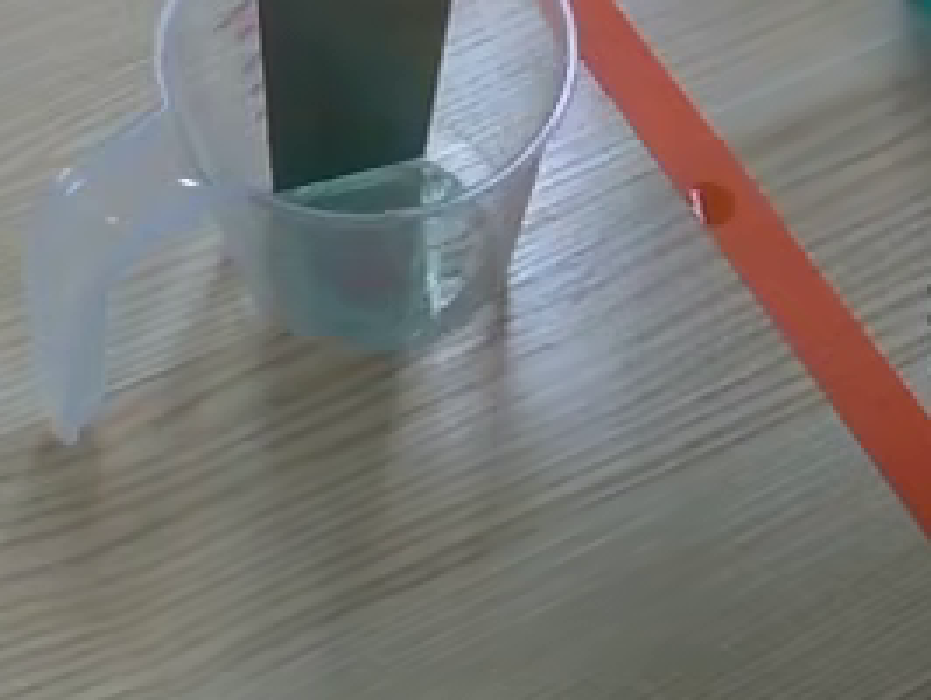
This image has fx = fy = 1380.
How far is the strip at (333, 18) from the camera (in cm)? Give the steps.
Real size: about 4.0 cm
Edges: (262, 24), (450, 9)
Size in the image = sqrt((450 - 262)^2 + (24 - 9)^2) = 189 px
Depth = focal length * real size / size in the image = 1380 * 4.0 / 189 = 29.2 cm
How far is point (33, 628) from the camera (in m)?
0.325
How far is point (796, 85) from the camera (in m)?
0.399
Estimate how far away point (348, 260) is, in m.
0.309
